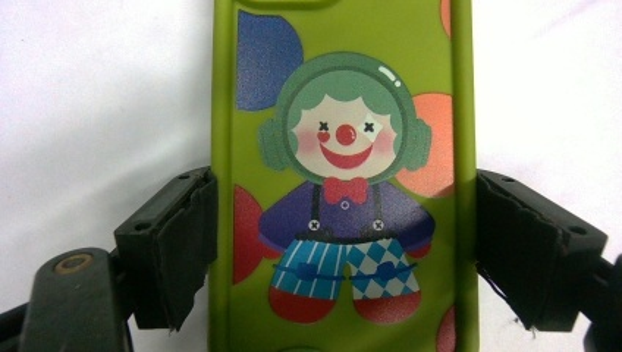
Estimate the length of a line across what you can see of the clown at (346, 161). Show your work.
True size ≈ 5.8 cm
Edge pixels: (346, 53), (346, 280)
Size in pixels = 280 - 53 = 227 px
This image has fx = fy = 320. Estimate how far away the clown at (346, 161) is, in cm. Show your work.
Distance from the camera = focal length × true size / size in pixels = 320 × 5.8 / 227 = 8.2 cm
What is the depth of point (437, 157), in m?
0.081
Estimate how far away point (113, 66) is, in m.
0.105
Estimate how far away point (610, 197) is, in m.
0.105
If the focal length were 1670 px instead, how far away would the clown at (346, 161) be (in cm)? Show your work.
Distance from the camera = focal length × true size / size in pixels = 1670 × 5.8 / 227 = 42.7 cm
